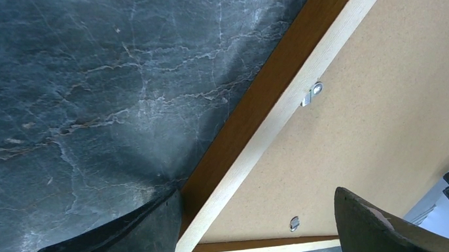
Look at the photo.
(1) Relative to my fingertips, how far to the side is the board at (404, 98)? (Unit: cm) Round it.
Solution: right 12 cm
